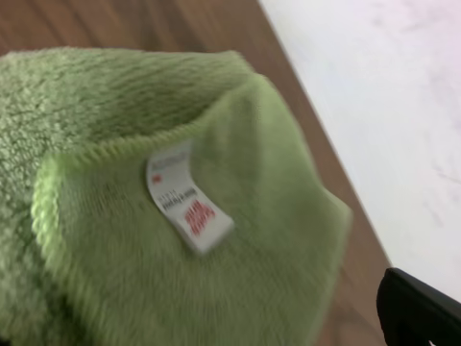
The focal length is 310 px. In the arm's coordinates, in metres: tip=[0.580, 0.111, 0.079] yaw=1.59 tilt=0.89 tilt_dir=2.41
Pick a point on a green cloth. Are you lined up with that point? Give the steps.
Green cloth: pixel (71, 265)
Where the gripper would land if it went straight down: (122, 256)
Gap right in the image ≈ -0.037 m
Gap up in the image ≈ 0.005 m (measured parallel to the ground, though from here the point appears below the landing spot)
Image right, in the arm's axes = (cos(yaw), sin(yaw)) = (cos(1.59), sin(1.59)) = (-0.019, 1.000)
Image up, in the arm's axes = (-sin(yaw), cos(yaw)) = (-1.000, -0.019)
Move = gap right × image right + gap up × image up = -0.037 × (-0.019, 1.000) + 0.005 × (-1.000, -0.019) = (-0.004, -0.037) m
Target = tip + move = (0.580, 0.111) + (-0.004, -0.037) = (0.576, 0.074) m
Distance to move = √((-0.004)² + (-0.037)²) = 0.037 m
Lined up (within 0.02 m)? 0.037 ≥ 0.02, so no
